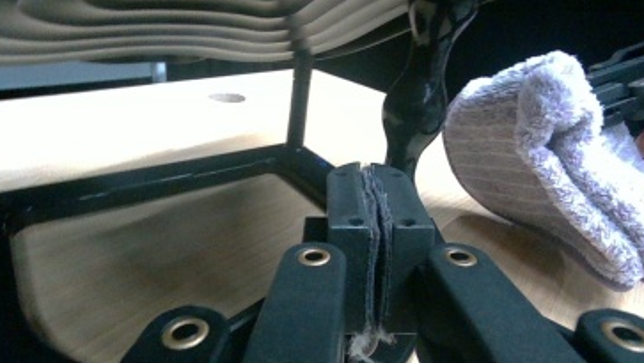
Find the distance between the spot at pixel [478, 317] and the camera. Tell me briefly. Approximately 5.6cm.
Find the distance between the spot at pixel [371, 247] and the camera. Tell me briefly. Approximately 8.1cm.
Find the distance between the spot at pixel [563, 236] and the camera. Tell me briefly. Approximately 26.0cm.
